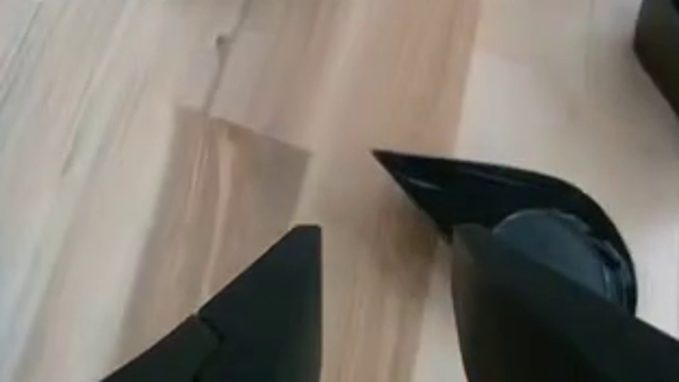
**Looking at this photo, what's the depth of the teardrop plate at (x=508, y=202)?**
~20cm

**What's the depth to the point at (x=100, y=40)?**
~19cm

**Give me the range from the camera to the point at (x=79, y=18).**
~19cm

